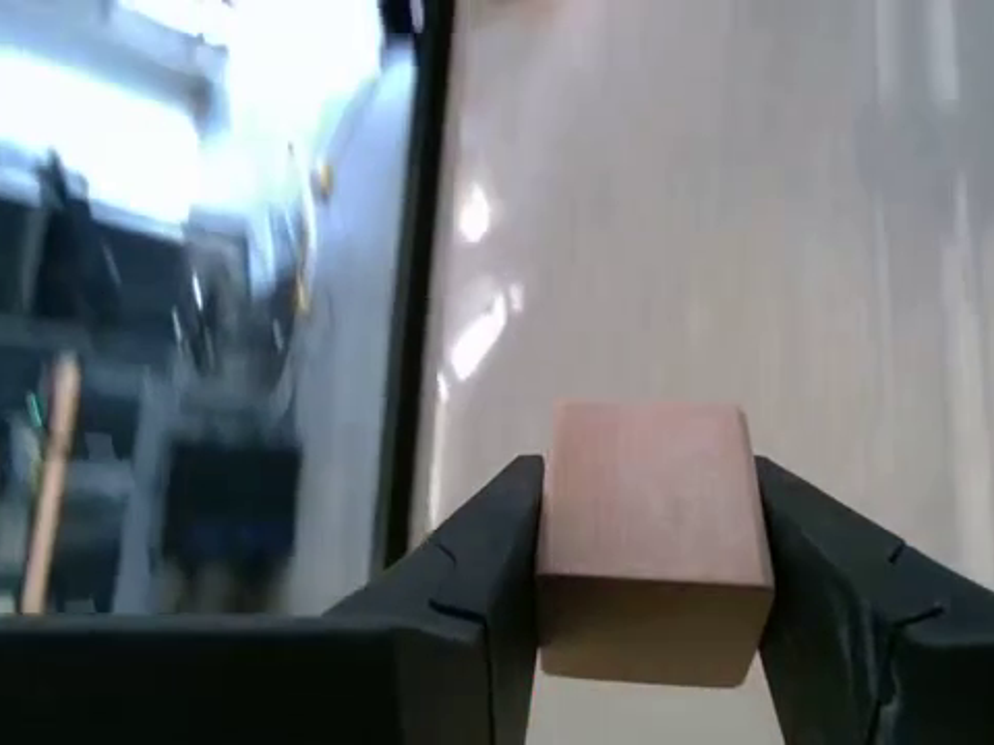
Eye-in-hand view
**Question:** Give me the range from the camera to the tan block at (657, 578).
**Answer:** Roughly 0.077m from the viewpoint.

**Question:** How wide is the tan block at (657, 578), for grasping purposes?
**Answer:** I'd put it at 0.027m.

